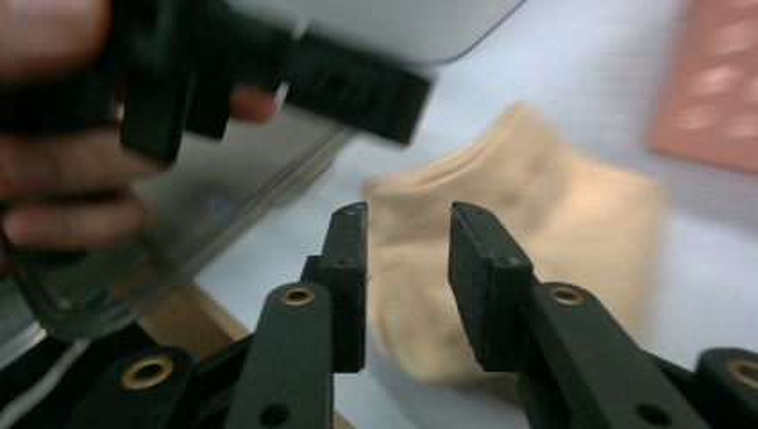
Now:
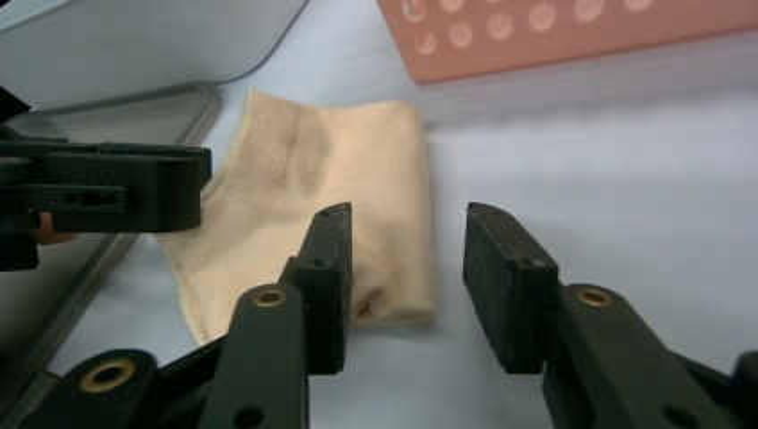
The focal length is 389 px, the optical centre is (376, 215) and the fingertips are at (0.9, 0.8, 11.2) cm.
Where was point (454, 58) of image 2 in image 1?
[715, 144]
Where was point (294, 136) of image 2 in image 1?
[539, 165]
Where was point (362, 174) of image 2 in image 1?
[594, 240]
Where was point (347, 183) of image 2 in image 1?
[574, 240]
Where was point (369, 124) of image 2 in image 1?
[618, 191]
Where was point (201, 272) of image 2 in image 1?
[393, 247]
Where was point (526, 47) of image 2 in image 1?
out of view
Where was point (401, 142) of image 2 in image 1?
[648, 229]
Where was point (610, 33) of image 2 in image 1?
out of view
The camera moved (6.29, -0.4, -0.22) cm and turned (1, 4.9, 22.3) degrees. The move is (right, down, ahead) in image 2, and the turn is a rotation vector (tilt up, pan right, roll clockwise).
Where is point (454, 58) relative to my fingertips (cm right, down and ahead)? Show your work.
In image 1: (715, 144)
Lens distortion: small
Without the rotation = (715, 144) rotated by (-1, -4.9, -22.3) degrees = (613, 46)
Parallax in x = 613 - 454 = 159 px
Pixels from centre = 613 - 376 = 237 px
Depth = (focal length * move right - pixels from centre * move ahead) / parallax = (389 * 6.29 - 237 * (-0.22)) / 159 = (2446.81 - (-52.14)) / 159 = 2498.95 / 159 = 15.7 cm
Right of the camera = (x - centre x) * depth / focal length = (454 - 376) * 15.7 / 389 = 3.1 cm
Down from the camera = (y - centre y) * depth / focal length = (58 - 215) * 15.7 / 389 = -6.3 cm
Offset = (right, down, depth) - fingertips = (3.1, -6.3, 15.7) - (0.9, 0.8, 11.2) = (2.2, -7.1, 4.5) cm
Is that point where the fingertips would close? no
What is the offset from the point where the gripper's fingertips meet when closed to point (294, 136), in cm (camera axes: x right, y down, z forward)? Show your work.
In image 1: (539, 165)
Lens distortion: small
Without the rotation = (539, 165) rotated by (-1, -4.9, -22.3) degrees = (473, 123)
Parallax in x = 473 - 294 = 179 px
Pixels from centre = 473 - 376 = 97 px
Depth = (focal length * move right - pixels from centre * move ahead) / parallax = (389 * 6.29 - 97 * (-0.22)) / 179 = (2446.81 - (-21.34)) / 179 = 2468.15 / 179 = 13.8 cm
Right of the camera = (x - centre x) * depth / focal length = (294 - 376) * 13.8 / 389 = -2.9 cm
Down from the camera = (y - centre y) * depth / focal length = (136 - 215) * 13.8 / 389 = -2.8 cm
Offset = (right, down, depth) - fingertips = (-2.9, -2.8, 13.8) - (0.9, 0.8, 11.2) = (-3.8, -3.6, 2.6) cm
Is that point where the fingertips would close? no
